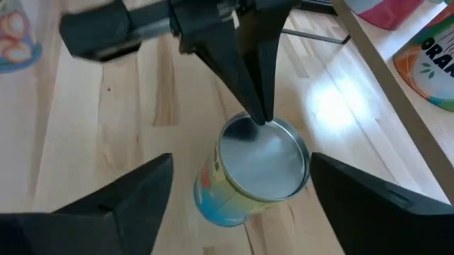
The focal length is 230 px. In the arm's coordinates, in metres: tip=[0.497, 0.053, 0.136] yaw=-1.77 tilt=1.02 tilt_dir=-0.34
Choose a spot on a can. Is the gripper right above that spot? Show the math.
Can: at (254, 174)
Going straight down, the gripper lands at: (205, 231)
Error right in the picture ≈ 0.017 m
Error up in the picture ≈ 0.016 m
Picture right, in the arm's axes = (cos(yaw), sin(yaw)) = (cos(-1.77), sin(-1.77)) = (-0.198, -0.980)
Picture up, in the arm's axes = (-sin(yaw), cos(yaw)) = (0.980, -0.198)
Move = error right × picture right + error up × picture up = 0.017 × (-0.198, -0.980) + 0.016 × (0.980, -0.198) = (0.012, -0.020) m
Goal = tip + move = (0.497, 0.053) + (0.012, -0.020) = (0.509, 0.033) m
Distance to move = √(0.012² + (-0.020)²) = 0.023 m
Lined up (within 0.02 m)? 0.023 ≥ 0.02, so no
